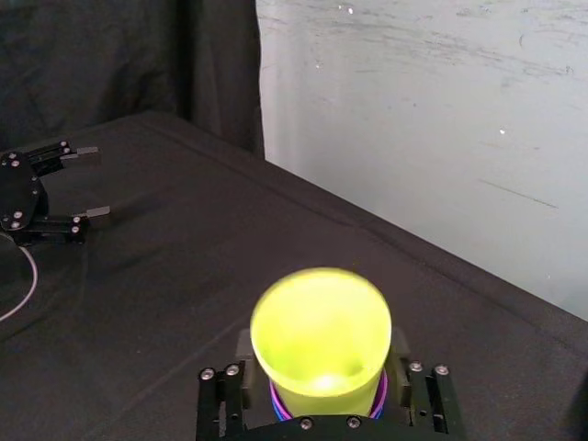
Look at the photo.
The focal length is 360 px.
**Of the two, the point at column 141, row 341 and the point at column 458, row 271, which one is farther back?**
the point at column 458, row 271

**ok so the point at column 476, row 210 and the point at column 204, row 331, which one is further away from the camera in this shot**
the point at column 476, row 210

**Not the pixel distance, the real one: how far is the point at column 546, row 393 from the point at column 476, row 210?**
16.2 inches

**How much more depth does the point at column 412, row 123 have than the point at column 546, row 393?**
14.9 inches

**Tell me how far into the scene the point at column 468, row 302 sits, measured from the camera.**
13.7 inches

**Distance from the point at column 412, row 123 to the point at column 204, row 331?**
20.5 inches

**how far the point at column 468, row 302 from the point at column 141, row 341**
12.1 inches

